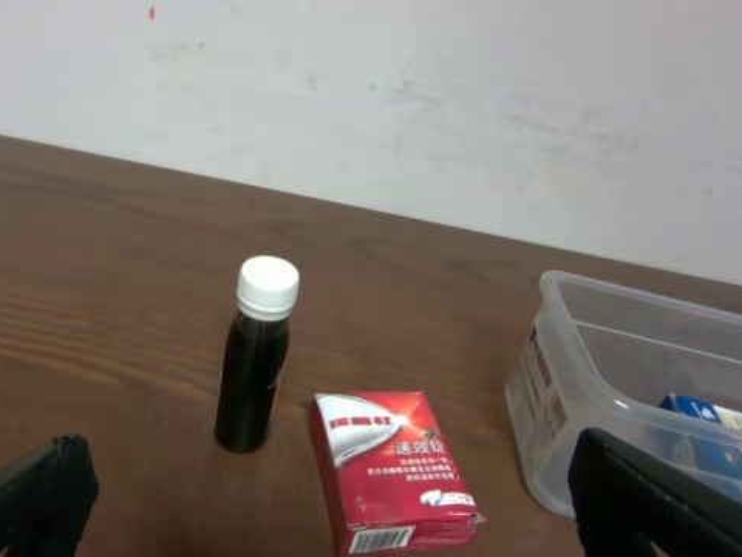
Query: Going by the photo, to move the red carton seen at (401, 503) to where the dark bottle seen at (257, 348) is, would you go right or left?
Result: Left.
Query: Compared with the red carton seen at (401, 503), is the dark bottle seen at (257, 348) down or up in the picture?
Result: Up.
